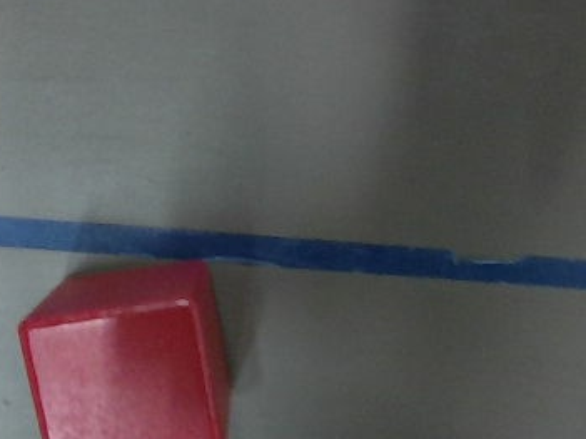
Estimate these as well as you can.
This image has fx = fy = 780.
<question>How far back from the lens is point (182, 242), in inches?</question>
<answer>10.8 inches.</answer>
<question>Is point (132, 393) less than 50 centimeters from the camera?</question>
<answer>Yes.</answer>
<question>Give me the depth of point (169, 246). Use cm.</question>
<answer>27.3 centimeters.</answer>
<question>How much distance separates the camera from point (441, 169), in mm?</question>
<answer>271 millimeters.</answer>
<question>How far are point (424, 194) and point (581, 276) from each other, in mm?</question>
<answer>63 millimeters.</answer>
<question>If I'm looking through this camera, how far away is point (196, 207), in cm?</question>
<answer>27.2 centimeters.</answer>
